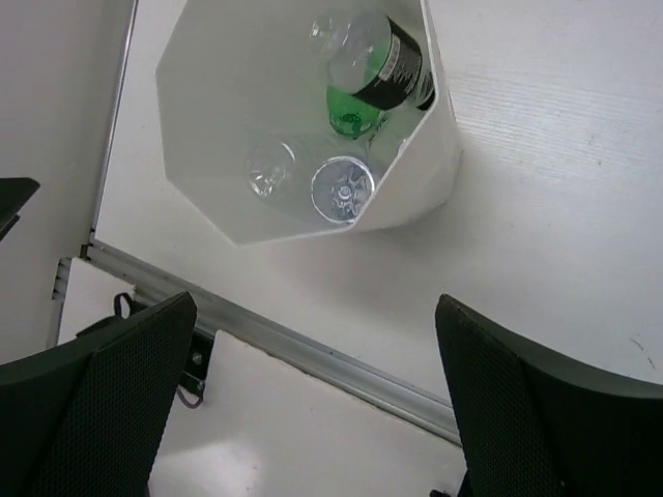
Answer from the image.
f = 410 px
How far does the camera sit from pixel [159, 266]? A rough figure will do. About 713 mm.
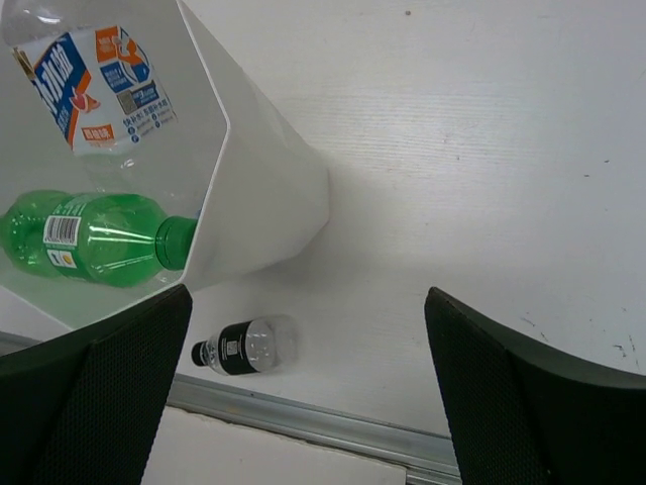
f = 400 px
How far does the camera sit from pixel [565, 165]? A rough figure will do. About 402 mm.
